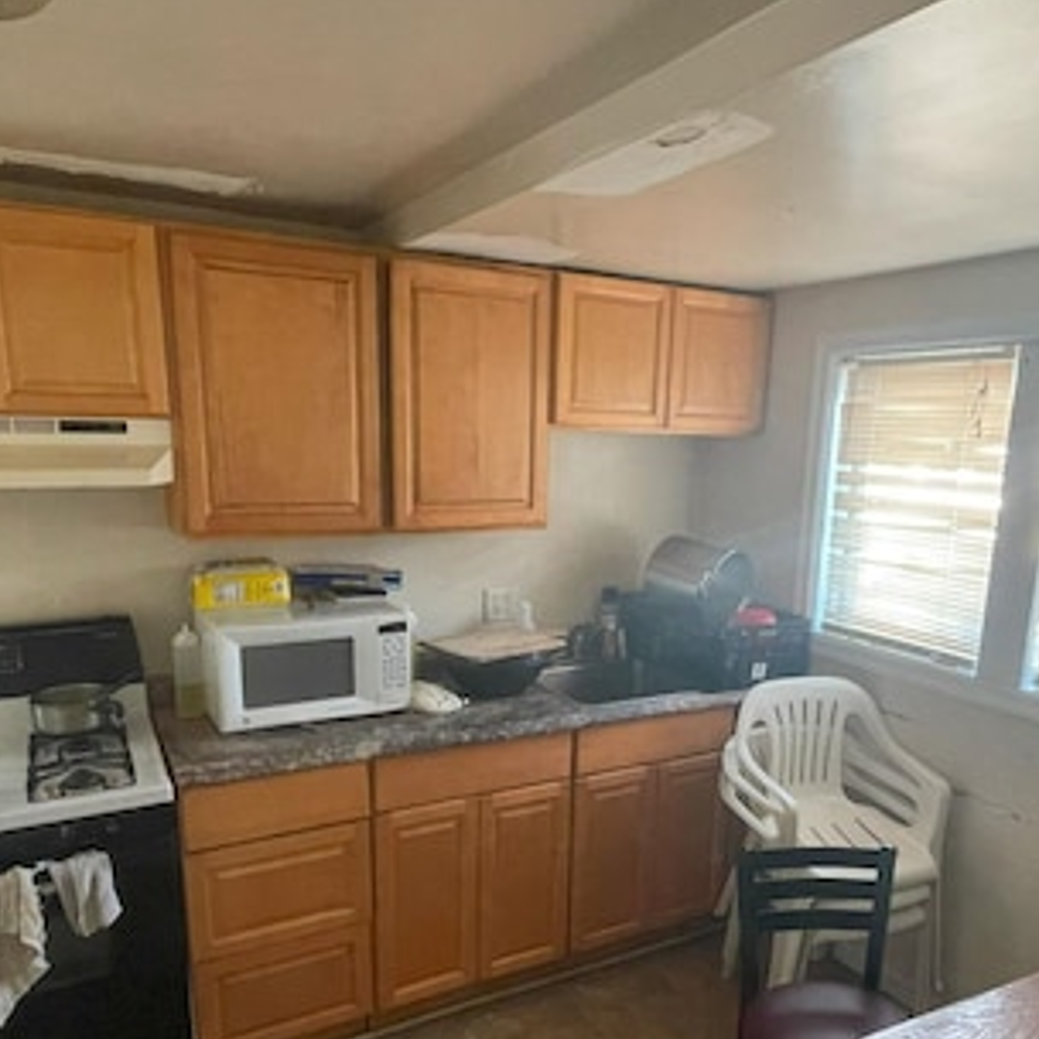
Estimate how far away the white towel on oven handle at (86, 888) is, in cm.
191.1
